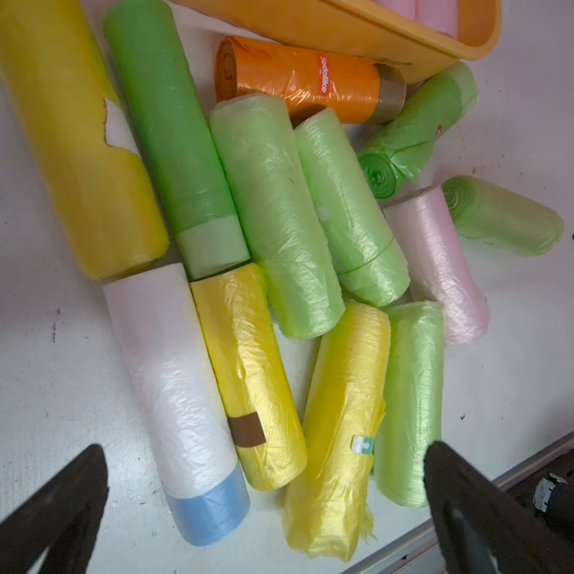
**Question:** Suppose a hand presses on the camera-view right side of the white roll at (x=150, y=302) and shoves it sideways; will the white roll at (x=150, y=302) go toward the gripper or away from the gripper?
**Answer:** away from the gripper

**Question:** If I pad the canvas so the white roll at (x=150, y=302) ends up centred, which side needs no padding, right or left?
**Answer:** right

